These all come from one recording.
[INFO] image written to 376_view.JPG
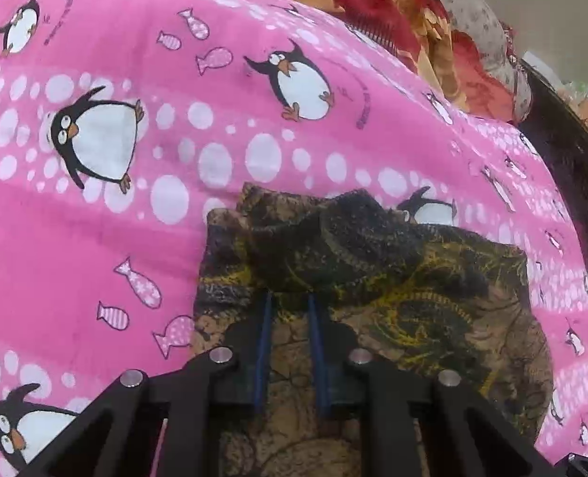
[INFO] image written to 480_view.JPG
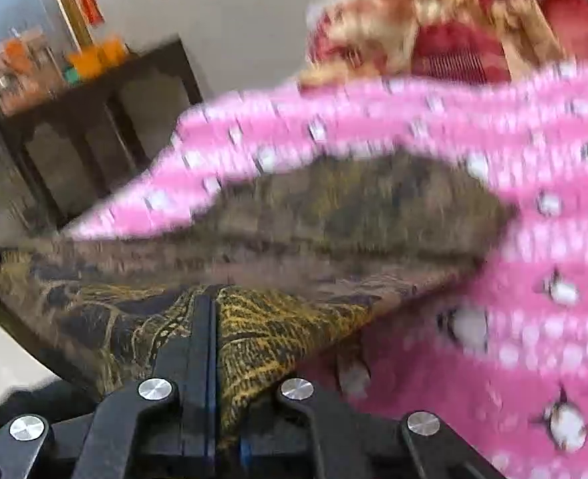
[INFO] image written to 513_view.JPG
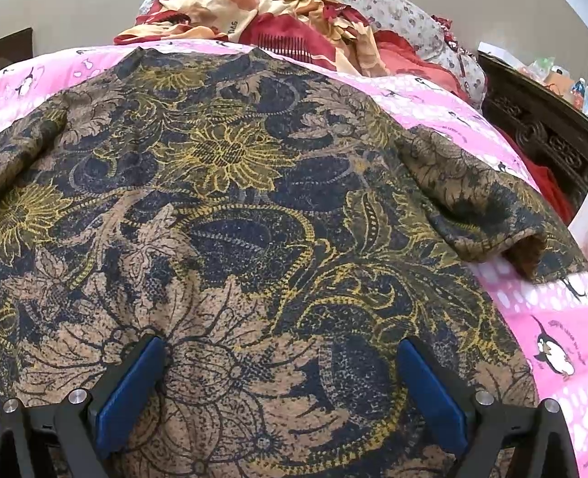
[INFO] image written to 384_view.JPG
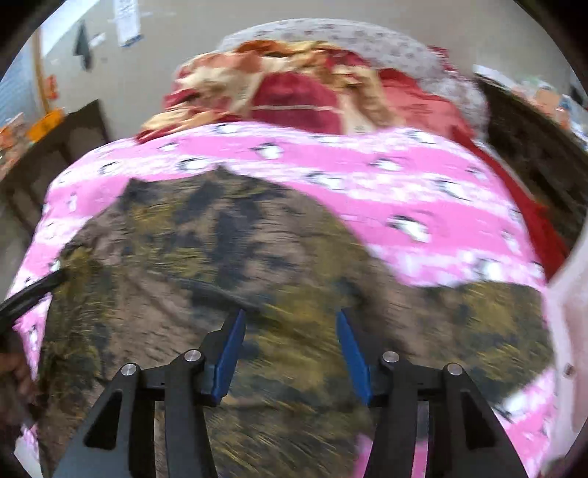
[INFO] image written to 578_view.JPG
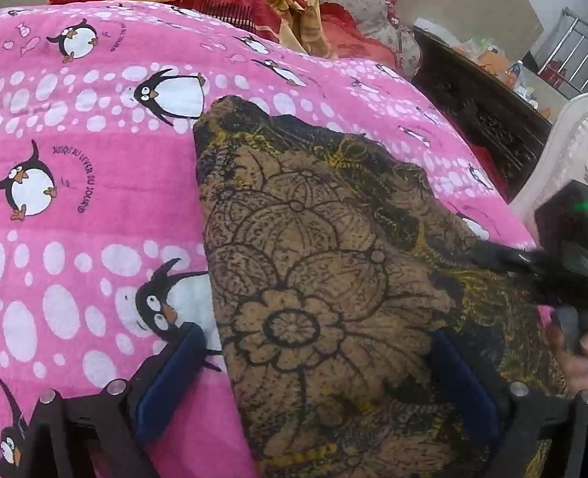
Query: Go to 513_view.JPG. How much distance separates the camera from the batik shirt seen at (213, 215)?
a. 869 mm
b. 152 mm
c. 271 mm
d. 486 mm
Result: b
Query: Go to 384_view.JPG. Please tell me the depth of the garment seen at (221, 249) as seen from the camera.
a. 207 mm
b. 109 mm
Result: a
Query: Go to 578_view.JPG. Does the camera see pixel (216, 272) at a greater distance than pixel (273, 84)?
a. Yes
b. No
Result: b
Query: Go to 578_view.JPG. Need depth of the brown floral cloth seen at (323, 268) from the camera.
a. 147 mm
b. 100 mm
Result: b
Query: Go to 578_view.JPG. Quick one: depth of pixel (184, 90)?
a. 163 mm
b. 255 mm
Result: a
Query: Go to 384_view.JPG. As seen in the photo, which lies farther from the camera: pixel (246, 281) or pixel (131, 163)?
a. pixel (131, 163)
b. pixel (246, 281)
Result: a
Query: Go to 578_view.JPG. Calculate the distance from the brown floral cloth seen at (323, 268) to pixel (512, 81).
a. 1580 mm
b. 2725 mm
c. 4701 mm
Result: a
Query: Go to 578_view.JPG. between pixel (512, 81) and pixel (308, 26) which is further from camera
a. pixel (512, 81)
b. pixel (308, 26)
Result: a
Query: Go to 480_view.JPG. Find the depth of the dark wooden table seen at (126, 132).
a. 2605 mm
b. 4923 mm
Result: a
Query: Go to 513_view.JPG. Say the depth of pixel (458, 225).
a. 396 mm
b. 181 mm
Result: b
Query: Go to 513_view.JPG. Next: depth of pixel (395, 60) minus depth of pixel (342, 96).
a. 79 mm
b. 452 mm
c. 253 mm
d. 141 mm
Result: b
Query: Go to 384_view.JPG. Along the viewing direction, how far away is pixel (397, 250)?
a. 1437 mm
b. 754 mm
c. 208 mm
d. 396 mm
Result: c
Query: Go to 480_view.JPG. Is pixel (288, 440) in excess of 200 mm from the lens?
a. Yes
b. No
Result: b
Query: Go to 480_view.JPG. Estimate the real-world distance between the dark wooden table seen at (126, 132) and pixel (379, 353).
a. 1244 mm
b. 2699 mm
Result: b
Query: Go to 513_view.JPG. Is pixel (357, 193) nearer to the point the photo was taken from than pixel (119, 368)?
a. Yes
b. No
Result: b
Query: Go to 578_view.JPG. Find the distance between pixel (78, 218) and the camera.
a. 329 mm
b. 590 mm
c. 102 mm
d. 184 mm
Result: c
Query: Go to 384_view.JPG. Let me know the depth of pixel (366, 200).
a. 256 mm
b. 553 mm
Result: a
